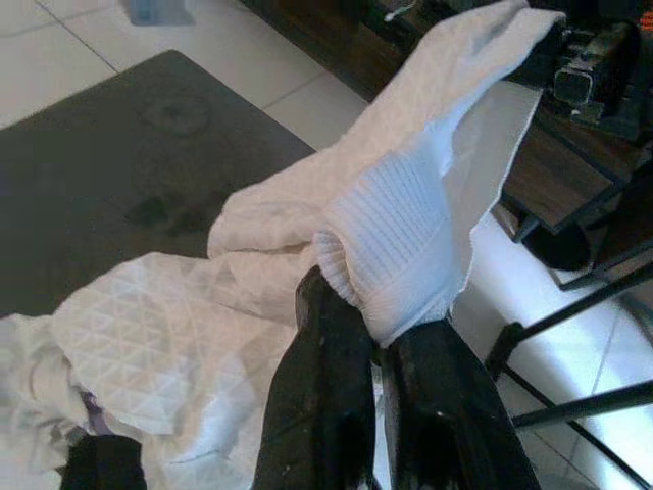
Operator: farther from camera: the point at <529, 385> than the point at <172, 168>?
Robot: yes
Operator: Looking at this photo, is the point at <586, 357> farther from the camera than the point at <346, 222>?
Robot: yes
Operator: Which of these is closer to the viewer: the point at <624, 351> or the point at <370, 295>?
Robot: The point at <370, 295> is closer to the camera.
Operator: Does the point at <507, 235> sit beyond the 2000 millimeters mark from the camera?
Robot: no
Operator: Distance of the point at <507, 235> relative to the point at <586, 357>?
Robot: My estimate is 374 millimeters.
